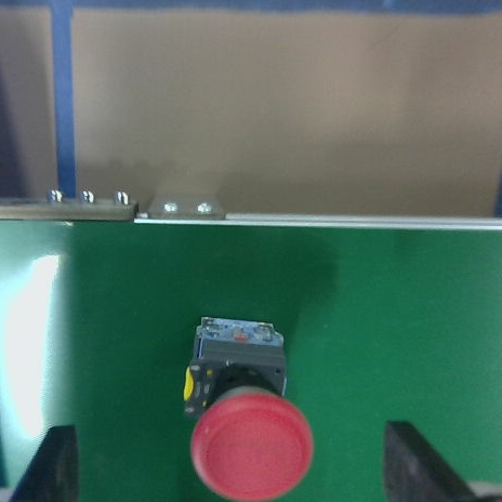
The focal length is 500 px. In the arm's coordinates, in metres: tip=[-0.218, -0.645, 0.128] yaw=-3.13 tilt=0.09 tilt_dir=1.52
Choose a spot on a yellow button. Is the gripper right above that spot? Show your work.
Yellow button: pixel (189, 378)
Where the gripper would land: (224, 421)
Gap right in the image ≈ -0.011 m
Gap up in the image ≈ -0.003 m
Image right, in the arm's axes = (cos(yaw), sin(yaw)) = (cos(-3.13), sin(-3.13)) = (-1.000, -0.012)
Image up, in the arm's axes = (-sin(yaw), cos(yaw)) = (0.012, -1.000)
Move = gap right * image right + gap up * image up = -0.011 * (-1.000, -0.012) + (-0.003) * (0.012, -1.000) = (0.011, 0.003) m
Goal = tip + move = (-0.218, -0.645) + (0.011, 0.003) = (-0.207, -0.642) m
Length of the move = sqrt(0.011^2 + 0.003^2) = 0.011 m
Lined up (within 0.02 m)? 0.011 < 0.02, so yes
